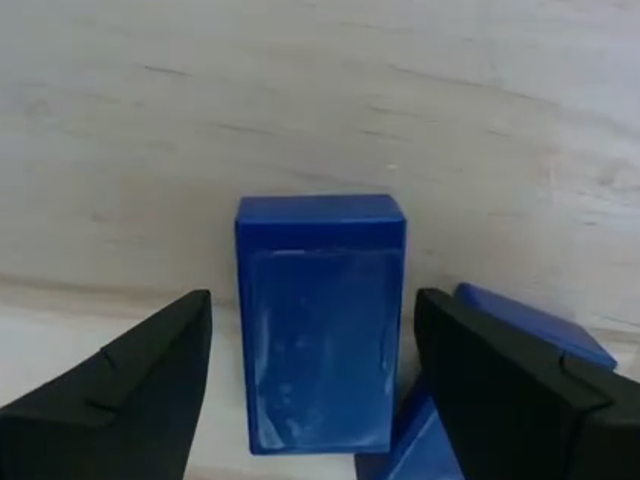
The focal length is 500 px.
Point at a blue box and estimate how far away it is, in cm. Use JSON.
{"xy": [320, 243], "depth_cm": 9.6}
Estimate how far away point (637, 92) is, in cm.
10.0
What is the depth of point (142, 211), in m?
0.112
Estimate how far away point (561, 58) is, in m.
0.098
